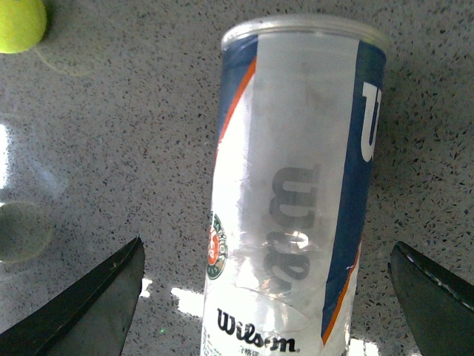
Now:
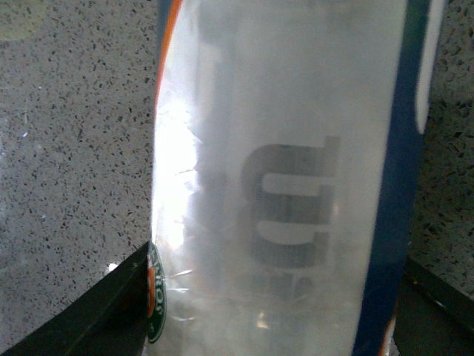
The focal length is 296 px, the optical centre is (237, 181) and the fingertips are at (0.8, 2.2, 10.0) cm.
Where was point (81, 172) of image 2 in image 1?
[144, 181]
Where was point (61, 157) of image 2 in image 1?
[128, 169]
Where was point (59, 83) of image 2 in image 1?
[130, 114]
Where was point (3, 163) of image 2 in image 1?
[79, 173]
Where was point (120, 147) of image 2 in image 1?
[176, 163]
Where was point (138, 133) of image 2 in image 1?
[192, 153]
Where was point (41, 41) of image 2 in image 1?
[117, 83]
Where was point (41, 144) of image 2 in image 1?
[112, 159]
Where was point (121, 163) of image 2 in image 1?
[177, 175]
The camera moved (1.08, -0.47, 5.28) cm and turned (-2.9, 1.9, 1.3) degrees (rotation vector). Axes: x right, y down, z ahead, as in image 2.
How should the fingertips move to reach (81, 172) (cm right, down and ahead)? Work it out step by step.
Match in image 1: (144, 181)
Lens distortion: small
With the camera's turn undone = (144, 181) rotated by (2.9, -1.9, -1.3) degrees = (133, 168)
Parallax in x = 133 − 81 = 52 px
Pixels from centre = 133 − 237 = -104 px
Depth = (focal length × move right − pixels from centre × move ahead) ÷ parallax = (296 × 1.08 − (-104) × 5.28) ÷ 52 = (319.68 − (-549.12)) ÷ 52 = 868.8 ÷ 52 = 16.7 cm
Right of the camera = (x − centre x) × depth ÷ focal length = (81 − 237) × 16.7 ÷ 296 = -8.8 cm
Down from the camera = (y − centre y) × depth ÷ focal length = (172 − 181) × 16.7 ÷ 296 = -0.5 cm
From the fingertips = (right, down, depth) − fingertips = (-8.8, -0.5, 16.7) − (0.8, 2.2, 10.0) = (-9.6, -2.7, 6.7) cm
If I closed now, would that point be between the fingertips? no
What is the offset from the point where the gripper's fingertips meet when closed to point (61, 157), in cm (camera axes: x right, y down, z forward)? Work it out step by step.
Match in image 1: (128, 169)
Lens distortion: small
With the camera's turn undone = (128, 169) rotated by (2.9, -1.9, -1.3) degrees = (116, 156)
Parallax in x = 116 − 61 = 55 px
Pixels from centre = 116 − 237 = -121 px
Depth = (focal length × move right − pixels from centre × move ahead) ÷ parallax = (296 × 1.08 − (-121) × 5.28) ÷ 55 = (319.68 − (-638.88)) ÷ 55 = 958.56 ÷ 55 = 17.4 cm
Right of the camera ≈ -10.5 cm
Down from the camera ≈ -1.4 cm
From the fingertips = (right, down, depth) − fingertips = (-10.5, -1.4, 17.4) − (0.8, 2.2, 10.0) = (-11.3, -3.6, 7.4) cm
If I closed now, would that point be between the fingertips? no
